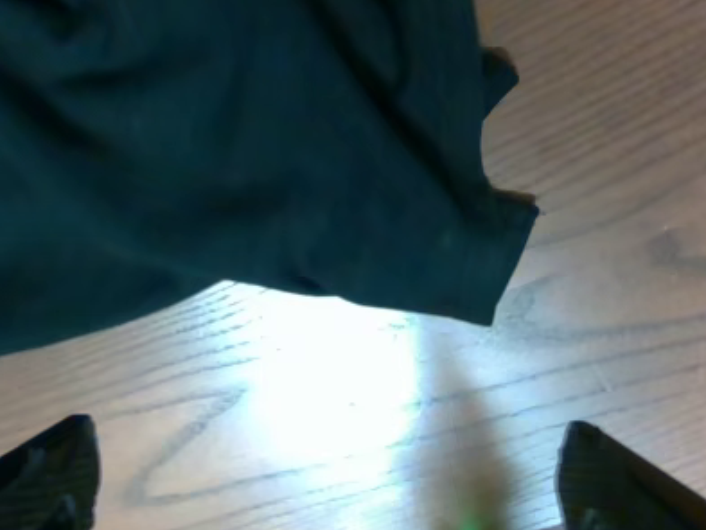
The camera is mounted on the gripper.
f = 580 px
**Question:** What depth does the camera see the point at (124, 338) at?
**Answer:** 28.8 centimeters

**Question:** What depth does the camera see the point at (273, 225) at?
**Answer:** 26.2 centimeters

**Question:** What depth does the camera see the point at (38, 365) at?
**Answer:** 29.3 centimeters

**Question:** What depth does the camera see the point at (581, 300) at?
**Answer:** 28.5 centimeters

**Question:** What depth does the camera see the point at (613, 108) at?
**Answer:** 24.5 centimeters

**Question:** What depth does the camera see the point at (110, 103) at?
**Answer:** 23.7 centimeters

